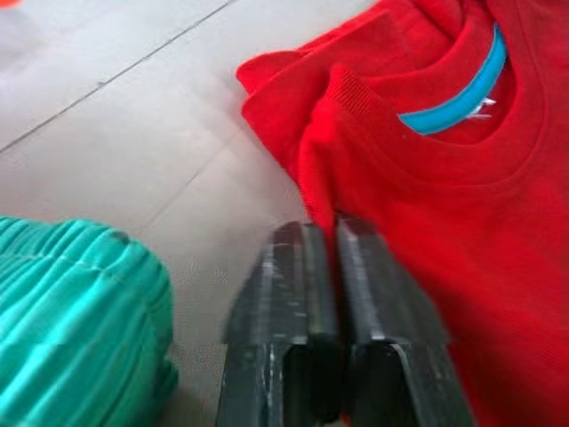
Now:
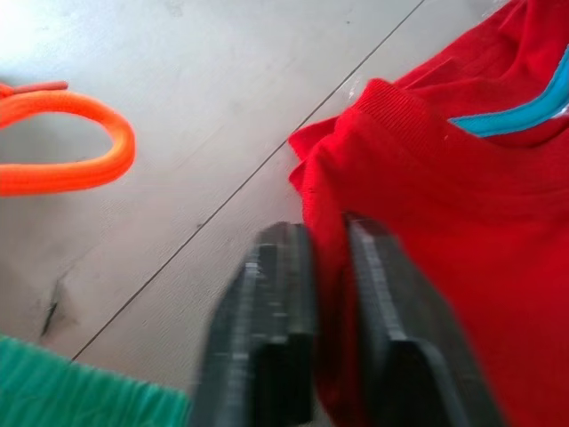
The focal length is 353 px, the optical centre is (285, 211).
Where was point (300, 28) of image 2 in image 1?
out of view
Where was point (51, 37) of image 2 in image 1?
out of view
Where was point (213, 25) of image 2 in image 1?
out of view
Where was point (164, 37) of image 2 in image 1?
out of view
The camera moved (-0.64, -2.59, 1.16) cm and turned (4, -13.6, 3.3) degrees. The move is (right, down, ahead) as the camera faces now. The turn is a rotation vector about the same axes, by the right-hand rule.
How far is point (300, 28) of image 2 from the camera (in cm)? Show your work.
Same point in image 1: out of view, so can't triangulate
Depth ≈ 14.6 cm
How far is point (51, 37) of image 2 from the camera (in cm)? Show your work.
Same point in image 1: out of view, so can't triangulate
Depth ≈ 12.8 cm
